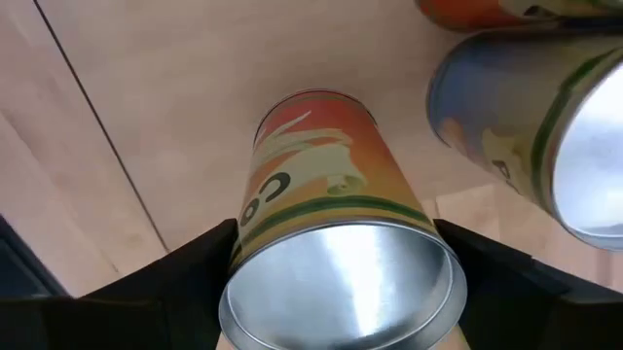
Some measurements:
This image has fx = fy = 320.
| the point at (x=274, y=308) or the point at (x=142, y=95) farther away | the point at (x=142, y=95) |
| depth at the point at (x=78, y=151) | 8.9 inches |
| 3D dist the point at (x=129, y=124) to the point at (x=78, y=151) | 2.7 inches |
| depth to the point at (x=45, y=114) | 8.5 inches |
| viewer distance to the point at (x=108, y=31) | 6.8 inches |
